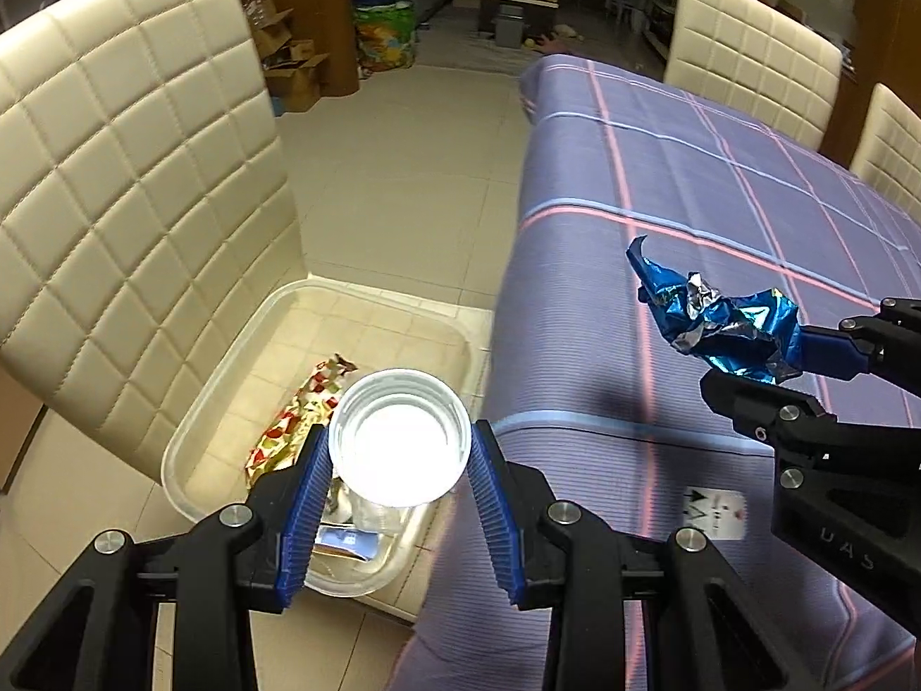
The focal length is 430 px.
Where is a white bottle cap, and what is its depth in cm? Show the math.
Pixel: (400, 444)
Edges: (400, 369), (400, 509)
Span in pixels = 509 − 369 = 140 px
Real span ≈ 4.1 cm
Distance = focal length × real span ÷ span in pixels = 430 × 4.1 ÷ 140 = 12.6 cm
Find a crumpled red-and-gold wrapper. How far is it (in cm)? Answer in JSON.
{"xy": [294, 423], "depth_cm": 46.0}
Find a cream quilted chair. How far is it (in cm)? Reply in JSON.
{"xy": [83, 183], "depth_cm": 26.2}
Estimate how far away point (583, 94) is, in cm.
41.5
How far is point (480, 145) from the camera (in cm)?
174.7
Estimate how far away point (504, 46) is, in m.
2.680
